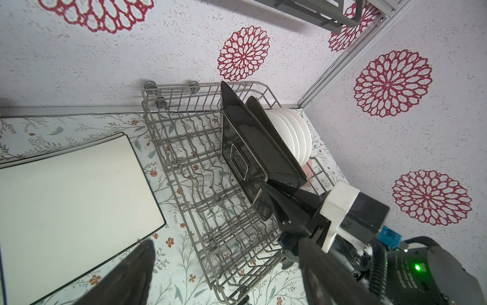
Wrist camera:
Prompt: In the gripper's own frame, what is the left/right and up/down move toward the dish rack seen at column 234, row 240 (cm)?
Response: 1.6 cm to the right, then 27.5 cm down.

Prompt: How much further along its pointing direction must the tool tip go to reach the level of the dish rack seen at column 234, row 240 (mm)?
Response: 214 mm.

